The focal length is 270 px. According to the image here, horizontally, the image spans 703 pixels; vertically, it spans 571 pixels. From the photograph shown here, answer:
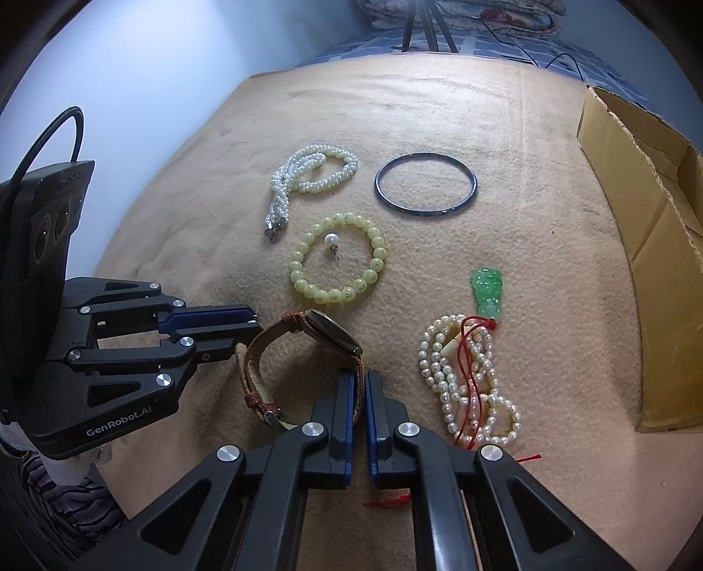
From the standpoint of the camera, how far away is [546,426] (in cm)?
9.1

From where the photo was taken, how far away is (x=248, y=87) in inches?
16.20

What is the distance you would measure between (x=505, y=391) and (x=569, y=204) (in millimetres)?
136

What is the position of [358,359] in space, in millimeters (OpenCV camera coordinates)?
(2, 24, 117)

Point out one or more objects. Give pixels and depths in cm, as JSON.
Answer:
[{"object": "watch", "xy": [303, 356], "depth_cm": 13.7}]

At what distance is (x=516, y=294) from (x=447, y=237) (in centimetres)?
5.1

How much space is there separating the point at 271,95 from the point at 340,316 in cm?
45.0

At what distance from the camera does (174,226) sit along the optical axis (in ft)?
0.79

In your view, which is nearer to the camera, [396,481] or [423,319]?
[396,481]

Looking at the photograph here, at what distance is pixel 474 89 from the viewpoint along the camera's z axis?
219 millimetres

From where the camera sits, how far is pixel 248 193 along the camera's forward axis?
218 mm

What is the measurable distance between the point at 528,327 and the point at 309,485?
0.381 ft

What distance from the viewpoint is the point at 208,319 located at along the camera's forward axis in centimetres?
13.6

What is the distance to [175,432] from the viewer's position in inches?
5.53

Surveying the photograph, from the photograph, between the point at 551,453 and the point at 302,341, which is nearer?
the point at 551,453

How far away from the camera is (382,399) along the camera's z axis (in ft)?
0.32

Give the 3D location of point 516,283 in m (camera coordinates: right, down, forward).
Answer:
(0.085, -0.011, 0.122)

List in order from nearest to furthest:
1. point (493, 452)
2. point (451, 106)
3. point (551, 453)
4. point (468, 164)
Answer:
point (493, 452) < point (551, 453) < point (468, 164) < point (451, 106)
